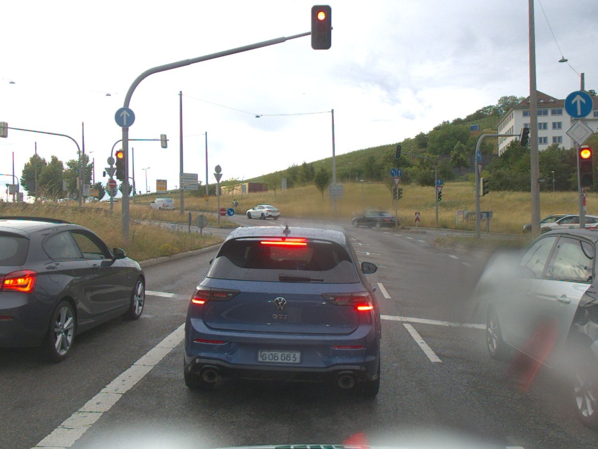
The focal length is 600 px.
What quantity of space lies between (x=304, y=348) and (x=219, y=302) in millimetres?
774

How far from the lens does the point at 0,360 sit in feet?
19.5

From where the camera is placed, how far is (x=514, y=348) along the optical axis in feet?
23.0

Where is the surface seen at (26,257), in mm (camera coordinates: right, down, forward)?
(-2726, 312, 6001)

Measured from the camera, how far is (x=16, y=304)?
18.6 ft

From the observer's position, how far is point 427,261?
73.1 feet

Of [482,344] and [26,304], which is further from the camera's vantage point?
[482,344]

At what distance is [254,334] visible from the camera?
190 inches

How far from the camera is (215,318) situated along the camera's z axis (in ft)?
15.9

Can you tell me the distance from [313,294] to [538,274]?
2984 millimetres

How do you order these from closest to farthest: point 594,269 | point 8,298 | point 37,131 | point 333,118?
point 594,269, point 8,298, point 37,131, point 333,118

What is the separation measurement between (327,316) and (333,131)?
64266 millimetres

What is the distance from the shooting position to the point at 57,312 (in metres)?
6.17

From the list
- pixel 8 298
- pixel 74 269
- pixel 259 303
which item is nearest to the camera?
pixel 259 303

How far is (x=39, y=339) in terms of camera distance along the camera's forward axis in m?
5.90

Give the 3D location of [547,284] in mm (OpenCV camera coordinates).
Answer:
(2393, 552, 5844)

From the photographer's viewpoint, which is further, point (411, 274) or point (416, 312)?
point (411, 274)

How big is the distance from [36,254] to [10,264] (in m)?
0.40

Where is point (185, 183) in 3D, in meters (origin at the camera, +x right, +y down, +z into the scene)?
(-10.99, -3.78, 58.32)

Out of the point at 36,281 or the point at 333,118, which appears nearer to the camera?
the point at 36,281

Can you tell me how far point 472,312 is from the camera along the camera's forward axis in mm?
10824

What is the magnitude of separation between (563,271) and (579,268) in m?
0.18

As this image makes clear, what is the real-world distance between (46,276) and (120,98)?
42.3 ft
